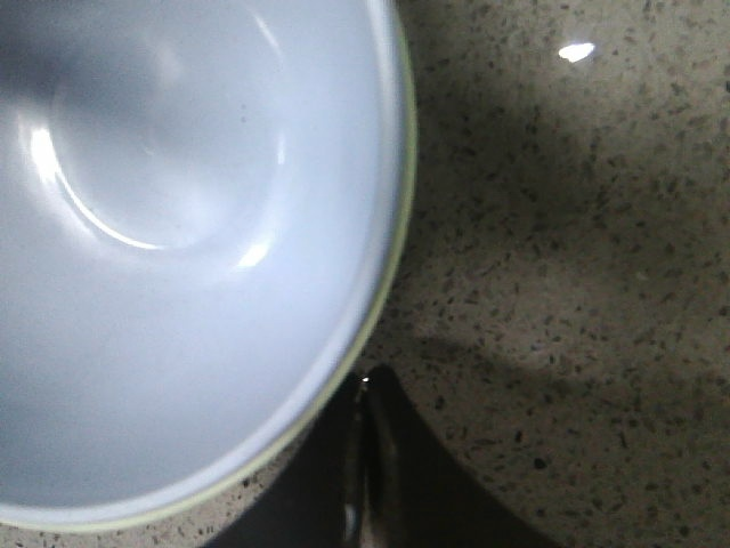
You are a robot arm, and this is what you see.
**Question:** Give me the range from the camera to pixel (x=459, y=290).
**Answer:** Close to 14.0 cm.

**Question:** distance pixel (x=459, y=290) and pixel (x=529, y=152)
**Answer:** roughly 3.8 cm

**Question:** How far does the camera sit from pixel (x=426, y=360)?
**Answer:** It's 14.1 cm away.

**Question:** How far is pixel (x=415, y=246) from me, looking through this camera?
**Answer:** 14.3 cm.

